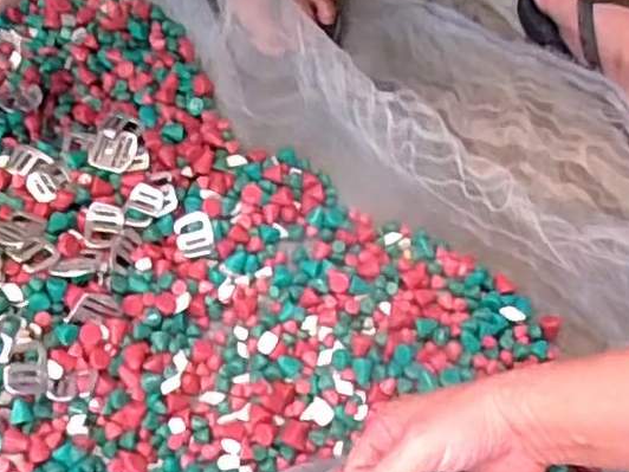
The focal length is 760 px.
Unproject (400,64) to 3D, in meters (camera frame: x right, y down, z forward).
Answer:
(0.071, -0.142, 0.629)

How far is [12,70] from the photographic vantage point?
0.592 metres

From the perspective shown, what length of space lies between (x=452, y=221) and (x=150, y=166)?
22.9 centimetres

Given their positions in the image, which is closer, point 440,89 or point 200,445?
point 200,445

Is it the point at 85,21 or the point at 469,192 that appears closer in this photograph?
the point at 469,192

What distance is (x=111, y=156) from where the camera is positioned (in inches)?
21.95

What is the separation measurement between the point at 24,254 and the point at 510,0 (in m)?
0.466

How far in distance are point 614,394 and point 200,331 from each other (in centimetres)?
27.6

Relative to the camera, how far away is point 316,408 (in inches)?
20.24

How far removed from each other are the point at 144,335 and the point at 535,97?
0.344m

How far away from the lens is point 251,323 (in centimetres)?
53.6

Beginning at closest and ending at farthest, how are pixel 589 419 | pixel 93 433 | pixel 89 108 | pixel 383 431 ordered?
1. pixel 589 419
2. pixel 383 431
3. pixel 93 433
4. pixel 89 108

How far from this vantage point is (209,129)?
22.93 inches

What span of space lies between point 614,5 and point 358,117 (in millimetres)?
260

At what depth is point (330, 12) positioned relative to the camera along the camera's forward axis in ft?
2.099

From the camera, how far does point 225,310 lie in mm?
536

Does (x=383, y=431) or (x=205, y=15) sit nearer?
(x=383, y=431)

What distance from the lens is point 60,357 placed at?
48.9cm

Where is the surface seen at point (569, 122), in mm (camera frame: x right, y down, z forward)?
(196, -87, 594)

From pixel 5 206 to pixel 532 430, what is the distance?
37.3 centimetres

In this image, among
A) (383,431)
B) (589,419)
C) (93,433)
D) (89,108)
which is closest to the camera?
(589,419)

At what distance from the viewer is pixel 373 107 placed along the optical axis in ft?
1.788

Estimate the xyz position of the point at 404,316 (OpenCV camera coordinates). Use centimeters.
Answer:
(6.3, 5.6, 53.2)
